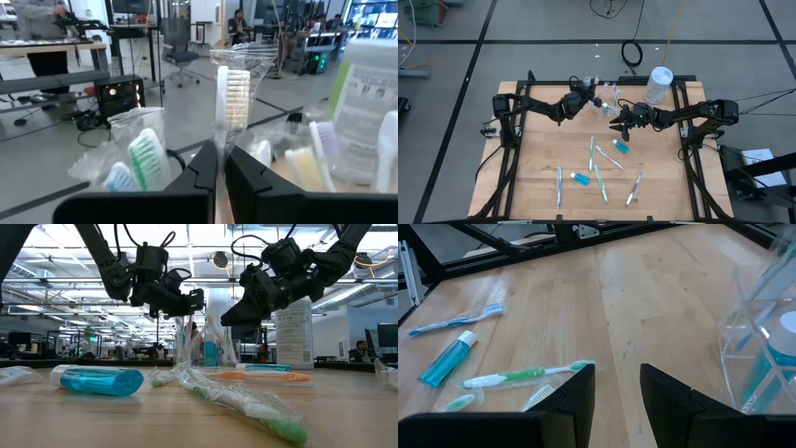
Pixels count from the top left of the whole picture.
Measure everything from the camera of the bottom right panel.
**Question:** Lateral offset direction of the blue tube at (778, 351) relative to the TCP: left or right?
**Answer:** Right.

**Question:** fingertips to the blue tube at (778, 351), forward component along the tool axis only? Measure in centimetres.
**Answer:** 2.3 cm.

